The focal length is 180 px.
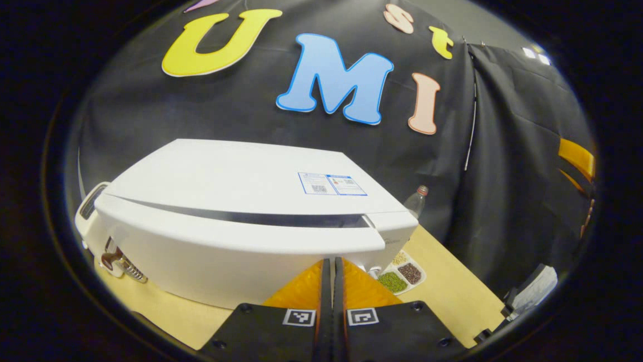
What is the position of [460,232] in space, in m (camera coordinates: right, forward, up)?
(0.752, 0.710, -0.320)

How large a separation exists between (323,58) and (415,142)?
49.7 centimetres

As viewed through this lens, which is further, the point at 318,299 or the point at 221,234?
the point at 221,234

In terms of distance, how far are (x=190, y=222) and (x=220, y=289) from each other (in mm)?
103

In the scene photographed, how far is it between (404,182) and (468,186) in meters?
0.415

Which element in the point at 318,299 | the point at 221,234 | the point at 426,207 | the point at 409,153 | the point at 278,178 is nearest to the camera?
the point at 318,299

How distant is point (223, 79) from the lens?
33.4cm

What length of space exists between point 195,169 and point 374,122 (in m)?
0.535

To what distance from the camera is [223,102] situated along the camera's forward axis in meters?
0.362

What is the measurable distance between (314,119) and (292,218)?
1.286ft

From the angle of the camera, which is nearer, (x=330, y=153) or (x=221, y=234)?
(x=221, y=234)

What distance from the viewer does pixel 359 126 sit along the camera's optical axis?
1.768 ft

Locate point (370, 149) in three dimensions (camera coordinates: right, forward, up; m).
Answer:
(0.167, 0.585, 0.124)

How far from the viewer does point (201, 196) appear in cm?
15.7

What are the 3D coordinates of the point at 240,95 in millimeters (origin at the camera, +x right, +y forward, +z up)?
(-212, 374, 248)

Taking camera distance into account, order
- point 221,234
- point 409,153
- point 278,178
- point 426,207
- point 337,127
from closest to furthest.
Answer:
point 221,234 < point 278,178 < point 337,127 < point 409,153 < point 426,207

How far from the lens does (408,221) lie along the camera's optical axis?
0.199 m

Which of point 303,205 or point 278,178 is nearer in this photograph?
point 303,205

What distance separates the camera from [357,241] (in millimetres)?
146

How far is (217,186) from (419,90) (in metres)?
0.751

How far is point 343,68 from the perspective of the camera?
43.3 cm

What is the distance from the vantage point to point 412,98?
0.550 metres

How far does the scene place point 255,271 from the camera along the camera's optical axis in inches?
5.16
